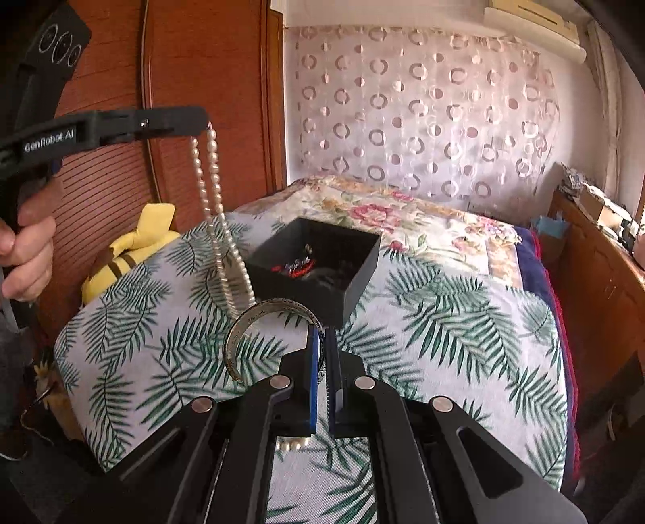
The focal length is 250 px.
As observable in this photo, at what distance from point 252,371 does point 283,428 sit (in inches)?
6.92

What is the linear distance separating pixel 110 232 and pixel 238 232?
0.656 meters

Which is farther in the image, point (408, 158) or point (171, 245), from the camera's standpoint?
point (408, 158)

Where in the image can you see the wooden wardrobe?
(182, 61)

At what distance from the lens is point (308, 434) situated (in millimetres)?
67

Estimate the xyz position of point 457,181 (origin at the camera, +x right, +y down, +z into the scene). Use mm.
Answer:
(1108, -740, 1711)

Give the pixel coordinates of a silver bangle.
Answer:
(250, 323)

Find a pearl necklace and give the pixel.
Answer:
[215,189]

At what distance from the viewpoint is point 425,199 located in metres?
1.937

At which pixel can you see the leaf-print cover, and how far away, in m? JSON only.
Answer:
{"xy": [444, 323], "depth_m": 0.267}

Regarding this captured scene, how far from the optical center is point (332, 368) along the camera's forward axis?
87mm

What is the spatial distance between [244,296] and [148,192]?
0.813 meters

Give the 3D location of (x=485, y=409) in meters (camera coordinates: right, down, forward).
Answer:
(0.159, 0.133, 0.173)

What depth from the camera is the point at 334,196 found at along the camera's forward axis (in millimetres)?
1317

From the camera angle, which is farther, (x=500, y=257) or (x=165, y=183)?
(x=500, y=257)

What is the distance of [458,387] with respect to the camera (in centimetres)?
19.9

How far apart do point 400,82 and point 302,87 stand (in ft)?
2.864

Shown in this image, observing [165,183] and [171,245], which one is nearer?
[171,245]

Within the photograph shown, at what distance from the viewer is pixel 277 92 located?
176.1 centimetres

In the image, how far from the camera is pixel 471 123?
138.5 cm

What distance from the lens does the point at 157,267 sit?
1.207 ft
